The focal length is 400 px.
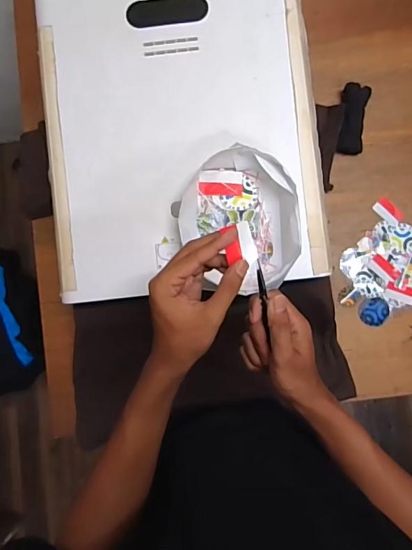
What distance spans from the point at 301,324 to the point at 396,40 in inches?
26.25

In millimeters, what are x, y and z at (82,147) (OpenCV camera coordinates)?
(-184, -191, 603)

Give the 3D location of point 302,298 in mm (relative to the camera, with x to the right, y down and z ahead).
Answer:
(166, 40, 695)

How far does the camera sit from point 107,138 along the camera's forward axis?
1.972 feet

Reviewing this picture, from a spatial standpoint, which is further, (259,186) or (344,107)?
(344,107)

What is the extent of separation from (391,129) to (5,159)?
1.456 metres

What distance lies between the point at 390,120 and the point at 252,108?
12.86 inches

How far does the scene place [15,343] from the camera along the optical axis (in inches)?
37.07

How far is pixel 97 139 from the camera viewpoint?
603 millimetres

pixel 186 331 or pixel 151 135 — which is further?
pixel 151 135

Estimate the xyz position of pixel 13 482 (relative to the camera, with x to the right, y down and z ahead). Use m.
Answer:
(-0.713, 0.769, 1.497)

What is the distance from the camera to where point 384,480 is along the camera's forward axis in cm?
41.4

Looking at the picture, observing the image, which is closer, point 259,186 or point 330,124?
point 259,186

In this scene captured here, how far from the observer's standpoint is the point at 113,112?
0.602 m

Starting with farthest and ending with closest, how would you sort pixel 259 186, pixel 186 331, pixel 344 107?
pixel 344 107 → pixel 259 186 → pixel 186 331

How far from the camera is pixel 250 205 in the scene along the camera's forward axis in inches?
22.99

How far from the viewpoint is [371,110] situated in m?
0.760

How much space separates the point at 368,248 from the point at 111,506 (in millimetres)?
597

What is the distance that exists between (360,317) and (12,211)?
1.412 m

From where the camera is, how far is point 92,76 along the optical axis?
23.89 inches

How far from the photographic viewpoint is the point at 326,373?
0.731 m

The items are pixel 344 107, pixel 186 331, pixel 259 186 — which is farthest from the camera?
pixel 344 107

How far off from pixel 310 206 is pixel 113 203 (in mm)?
291
